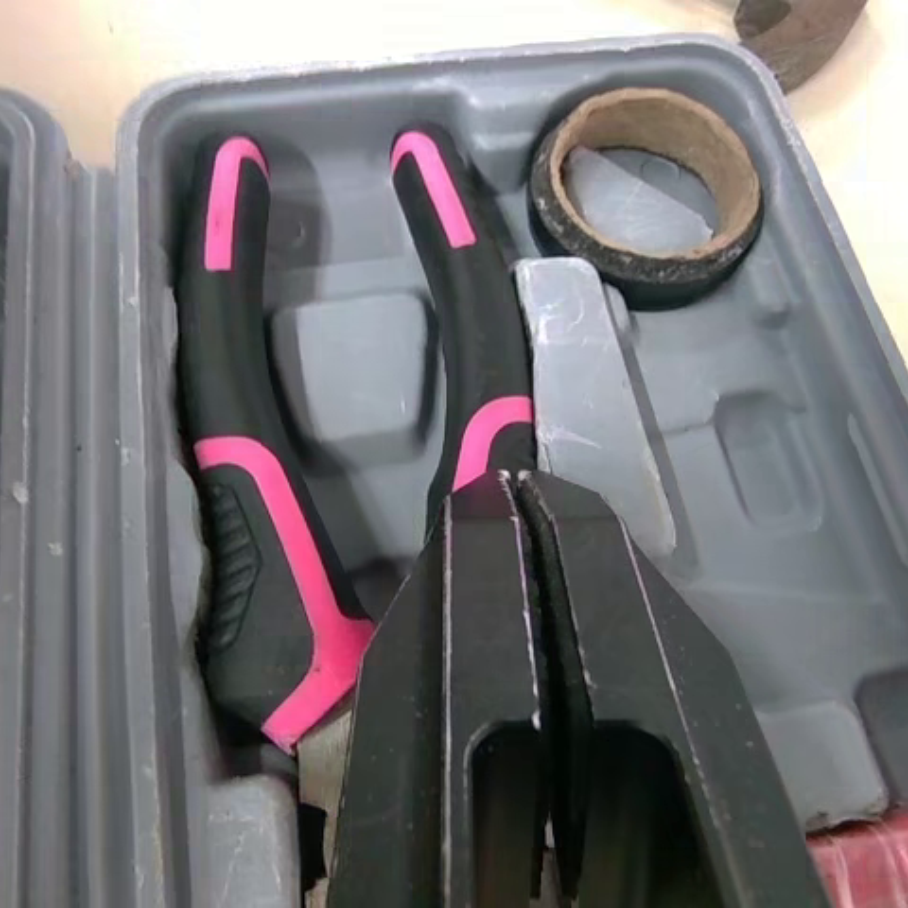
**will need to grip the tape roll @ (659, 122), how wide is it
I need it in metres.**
0.037 m

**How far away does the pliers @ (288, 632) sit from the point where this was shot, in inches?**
3.4 in

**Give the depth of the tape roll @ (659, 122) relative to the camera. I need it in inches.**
4.9 in

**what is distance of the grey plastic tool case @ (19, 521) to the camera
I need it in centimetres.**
8.9 cm

